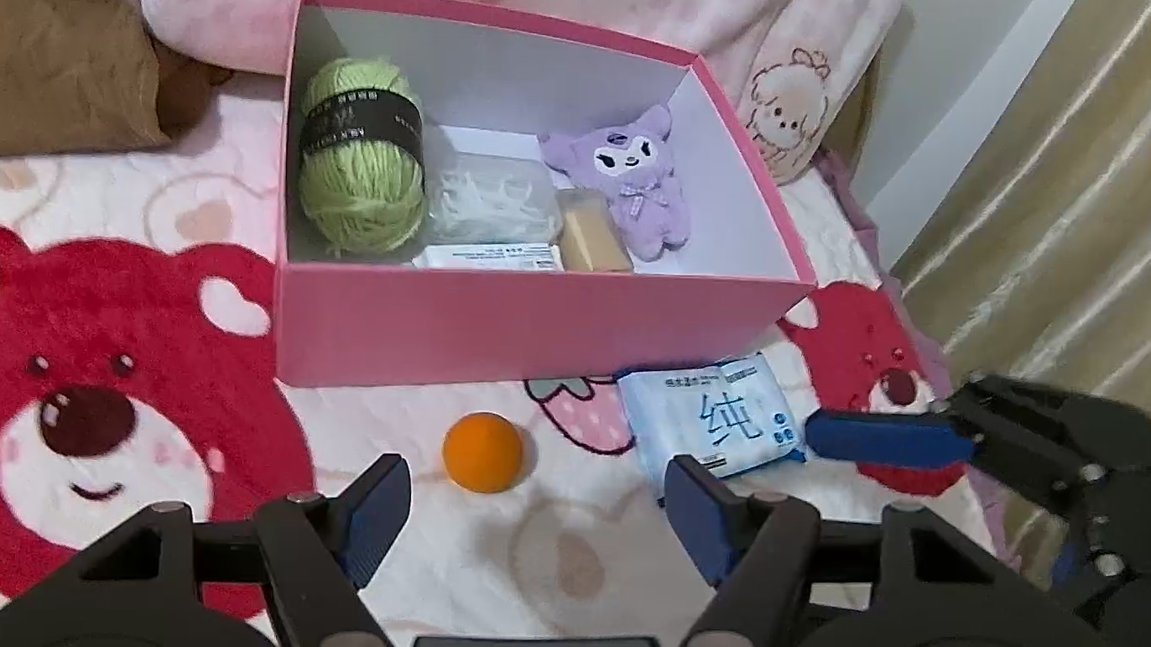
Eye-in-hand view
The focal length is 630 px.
Operator: Suppose a tracker confused the two and placed the blue wipes pack located at column 710, row 422 at the orange ball located at column 482, row 451's location. In the image, is its error toward the right or left?
(a) right
(b) left
Robot: (b)
Operator: To swap the places of the orange ball located at column 482, row 451 and the blue wipes pack located at column 710, row 422, which way in the image must the orange ball located at column 482, row 451 move, left or right?
(a) right
(b) left
Robot: (a)
